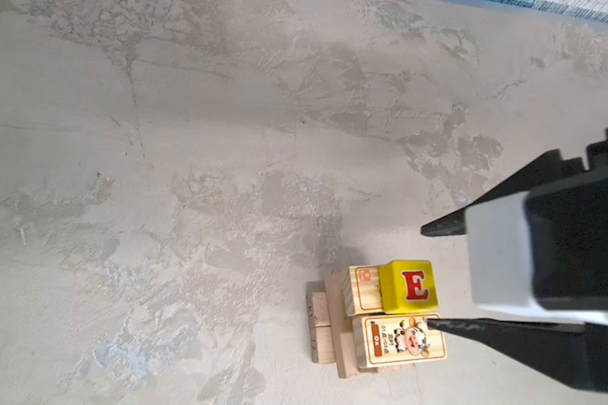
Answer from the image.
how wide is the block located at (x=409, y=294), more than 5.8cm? no
